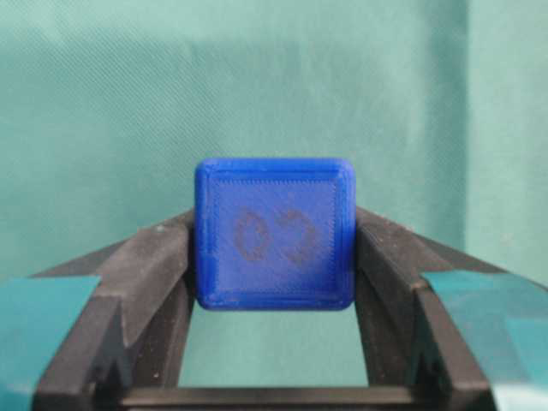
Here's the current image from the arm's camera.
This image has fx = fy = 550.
### Depth to the blue block at <274, 233>, please. [cm] Digits only.
13.2

### Say the depth of point <129, 50>. [cm] Digits only.
20.5

### What depth does the camera see point <351, 184> at? [cm] Digits only.
13.3

### camera to point <278, 288> distance pls
[cm] Digits only.
13.2

### Measure the blue block at <274, 233> to point <254, 366>, straight line. [cm] Digits only.
9.6

